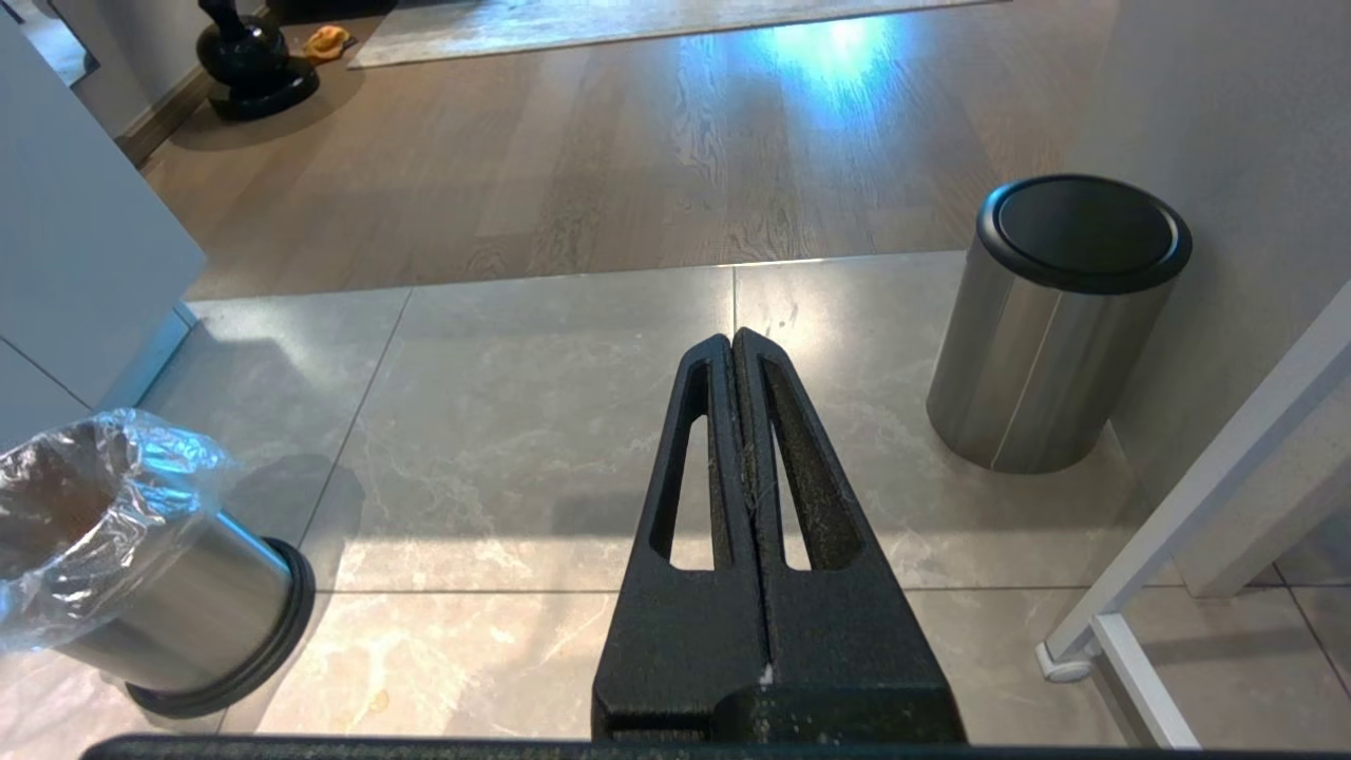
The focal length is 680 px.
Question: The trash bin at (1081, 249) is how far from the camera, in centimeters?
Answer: About 68.8 cm.

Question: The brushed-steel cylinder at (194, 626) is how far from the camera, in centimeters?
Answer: About 71.3 cm.

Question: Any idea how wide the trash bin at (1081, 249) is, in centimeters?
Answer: About 20.2 cm.

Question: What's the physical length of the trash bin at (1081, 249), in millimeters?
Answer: About 358 mm.

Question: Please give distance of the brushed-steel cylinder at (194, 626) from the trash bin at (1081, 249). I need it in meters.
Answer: About 1.005 m.

